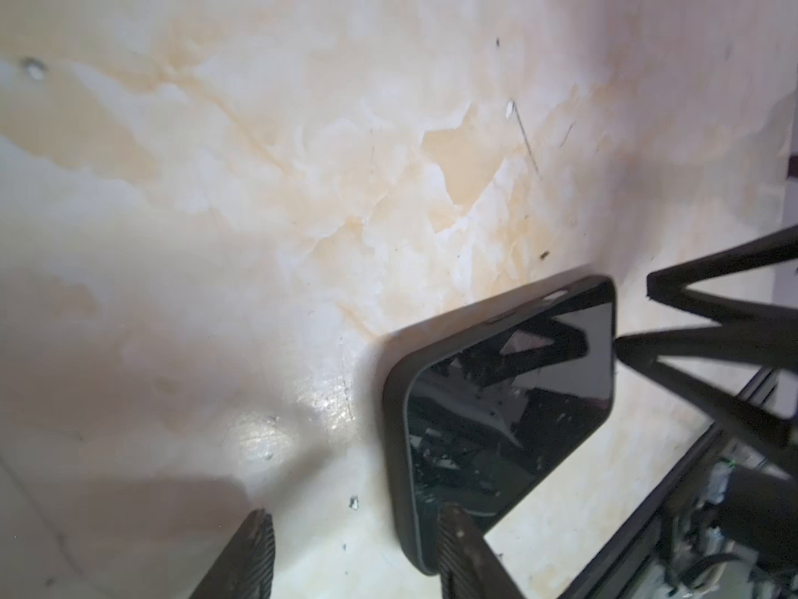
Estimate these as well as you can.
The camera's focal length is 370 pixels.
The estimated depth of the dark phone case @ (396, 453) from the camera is 11.9 cm.
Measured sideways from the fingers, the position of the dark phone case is 1.5 cm right.
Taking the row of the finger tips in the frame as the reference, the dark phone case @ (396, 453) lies above it.
